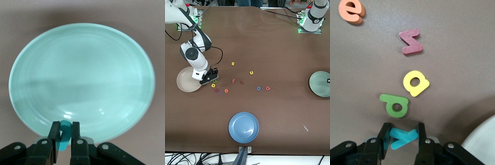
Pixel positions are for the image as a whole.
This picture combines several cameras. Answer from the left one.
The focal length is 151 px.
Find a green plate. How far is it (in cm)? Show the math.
Pixel: (81, 79)
Edge pixels: (10, 73), (154, 90)
Size in pixels = √((154 - 10)² + (90 - 73)²) = 145 px
Physical size ≈ 19.4 cm
Depth = focal length × physical size / size in pixels = 151 × 19.4 / 145 = 20.2 cm
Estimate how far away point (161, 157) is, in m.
0.32
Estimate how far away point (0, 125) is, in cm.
26.3
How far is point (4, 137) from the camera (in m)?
0.28
